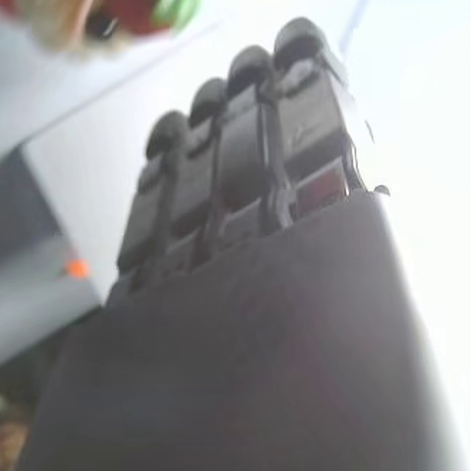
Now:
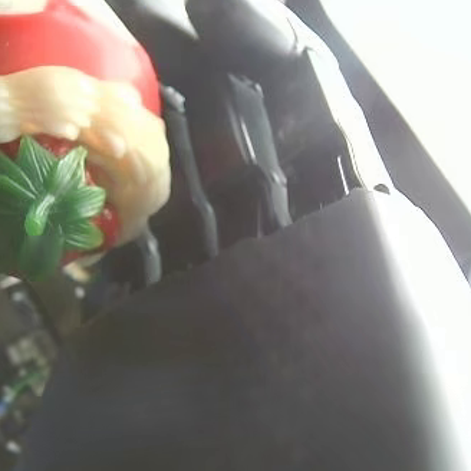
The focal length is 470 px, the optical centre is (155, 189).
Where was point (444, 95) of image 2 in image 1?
out of view
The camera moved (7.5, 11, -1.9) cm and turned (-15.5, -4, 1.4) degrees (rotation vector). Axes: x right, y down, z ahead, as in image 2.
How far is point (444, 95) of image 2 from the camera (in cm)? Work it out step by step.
Same point in image 1: out of view, so can't triangulate
Depth ≈ 49.7 cm
